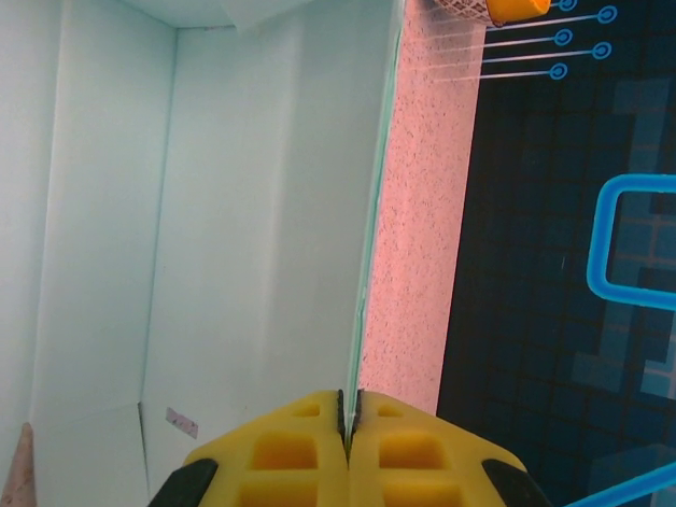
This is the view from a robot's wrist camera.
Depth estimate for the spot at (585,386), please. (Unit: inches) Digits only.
17.8
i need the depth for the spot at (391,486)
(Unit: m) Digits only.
0.056
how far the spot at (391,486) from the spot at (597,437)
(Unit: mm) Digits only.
504
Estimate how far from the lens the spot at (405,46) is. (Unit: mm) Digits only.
329
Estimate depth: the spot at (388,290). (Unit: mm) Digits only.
360
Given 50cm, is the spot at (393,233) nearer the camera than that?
Yes.
